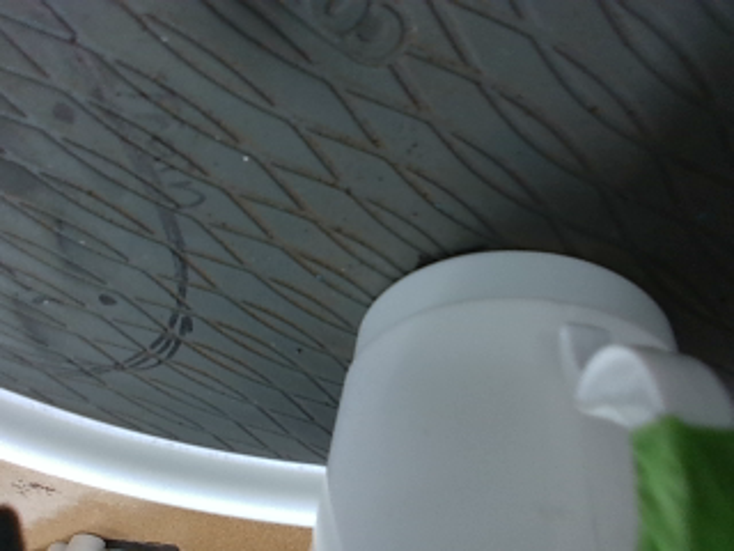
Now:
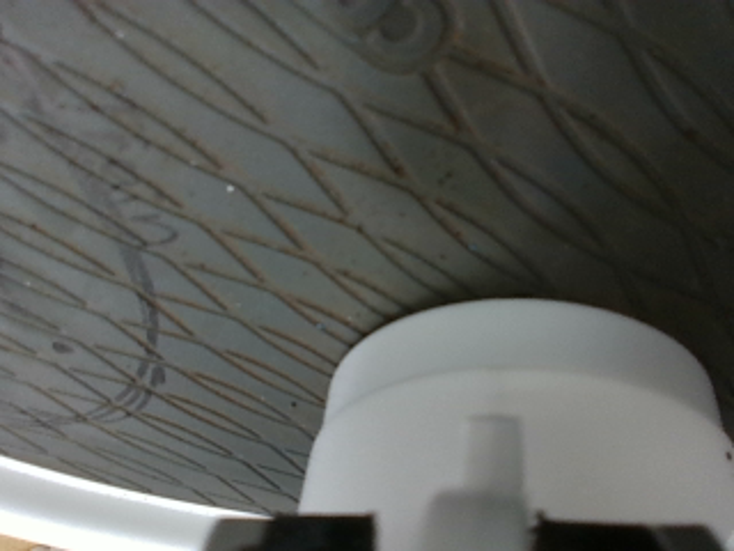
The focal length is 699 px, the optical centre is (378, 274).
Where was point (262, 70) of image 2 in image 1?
[270, 64]
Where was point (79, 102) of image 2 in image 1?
[131, 91]
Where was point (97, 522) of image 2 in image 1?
[130, 464]
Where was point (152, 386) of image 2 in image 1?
[181, 335]
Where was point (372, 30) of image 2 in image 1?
[350, 34]
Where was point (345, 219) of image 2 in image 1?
[336, 183]
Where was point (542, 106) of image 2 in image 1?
[480, 90]
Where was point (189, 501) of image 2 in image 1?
[209, 447]
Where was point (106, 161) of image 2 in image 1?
[150, 138]
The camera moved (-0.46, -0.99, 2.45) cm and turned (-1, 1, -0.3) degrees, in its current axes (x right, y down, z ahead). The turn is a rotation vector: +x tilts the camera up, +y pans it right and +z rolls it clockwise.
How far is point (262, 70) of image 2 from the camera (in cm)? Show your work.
Same point in image 1: (270, 64)
Lens distortion: small
Without the rotation = (270, 64) rotated by (1, -1, 0.3) degrees = (258, 49)
Parallax in y = 49 - 70 = -21 px
Pixels from centre = 49 - 274 = -225 px
Depth = (focal length · move down - pixels from centre · move ahead) / parallax = (699 · (-0.99) - (-225) · 2.45) / (-21) = (-692.01 - (-551.25)) / (-21) = -140.76 / (-21) = 6.7 cm
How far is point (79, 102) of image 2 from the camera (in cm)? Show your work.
Same point in image 1: (131, 91)
Lens distortion: small
Without the rotation = (131, 91) rotated by (1, -1, 0.3) degrees = (117, 75)
Parallax in x = 117 - 79 = 38 px
Pixels from centre = 117 - 378 = -261 px
Depth = (focal length · move right - pixels from centre · move ahead) / parallax = (699 · (-0.46) - (-261) · 2.45) / 38 = (-321.54 - (-639.45)) / 38 = 317.91 / 38 = 8.4 cm
